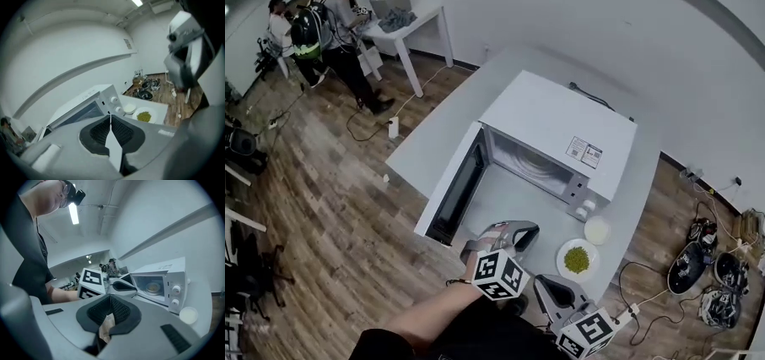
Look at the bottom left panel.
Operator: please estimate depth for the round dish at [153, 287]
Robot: ~42 centimetres.
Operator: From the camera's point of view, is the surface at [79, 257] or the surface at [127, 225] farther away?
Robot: The surface at [79, 257].
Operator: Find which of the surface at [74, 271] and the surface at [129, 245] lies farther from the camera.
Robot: The surface at [74, 271].
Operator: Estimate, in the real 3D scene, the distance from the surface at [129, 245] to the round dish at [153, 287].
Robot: ~157 centimetres.
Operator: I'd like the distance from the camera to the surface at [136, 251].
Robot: ~162 centimetres.
